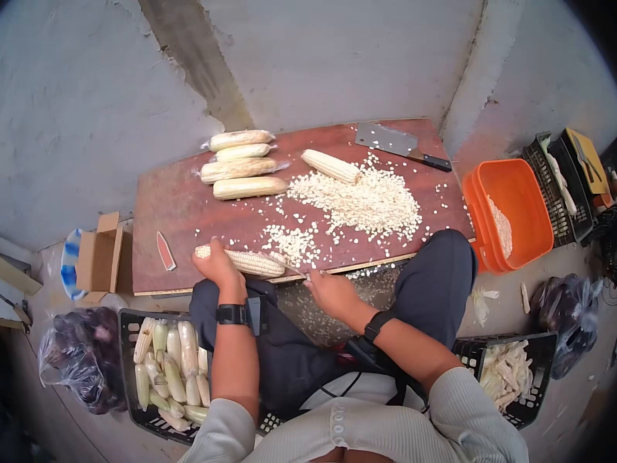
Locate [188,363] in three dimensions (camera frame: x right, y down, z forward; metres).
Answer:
(-0.382, 0.436, 0.609)

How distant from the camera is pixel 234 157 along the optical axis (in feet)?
1.897

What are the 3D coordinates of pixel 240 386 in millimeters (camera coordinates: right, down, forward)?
(-103, 253, 311)

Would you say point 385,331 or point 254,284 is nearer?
point 385,331

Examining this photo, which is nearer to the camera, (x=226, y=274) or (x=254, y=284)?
(x=226, y=274)

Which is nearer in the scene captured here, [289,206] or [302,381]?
[302,381]

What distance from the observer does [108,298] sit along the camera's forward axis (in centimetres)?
77.6

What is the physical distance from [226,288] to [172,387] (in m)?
0.538

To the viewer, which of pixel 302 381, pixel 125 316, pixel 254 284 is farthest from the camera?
pixel 125 316

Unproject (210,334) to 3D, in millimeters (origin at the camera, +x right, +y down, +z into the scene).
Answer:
(-185, 199, 394)

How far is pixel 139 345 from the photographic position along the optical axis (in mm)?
578

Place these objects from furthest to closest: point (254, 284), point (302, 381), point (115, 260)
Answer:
point (115, 260) → point (254, 284) → point (302, 381)

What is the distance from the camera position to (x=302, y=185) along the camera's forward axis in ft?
1.902

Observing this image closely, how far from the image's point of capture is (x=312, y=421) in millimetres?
235

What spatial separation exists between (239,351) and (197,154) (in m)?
0.558

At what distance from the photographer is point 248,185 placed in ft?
1.788

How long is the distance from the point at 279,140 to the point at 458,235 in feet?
1.703

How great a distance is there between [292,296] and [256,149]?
0.493m

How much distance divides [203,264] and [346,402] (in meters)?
0.348

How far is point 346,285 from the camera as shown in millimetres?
450

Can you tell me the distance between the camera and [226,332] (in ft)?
1.173

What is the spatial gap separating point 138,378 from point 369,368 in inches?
29.12

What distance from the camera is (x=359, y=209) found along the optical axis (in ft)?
1.779
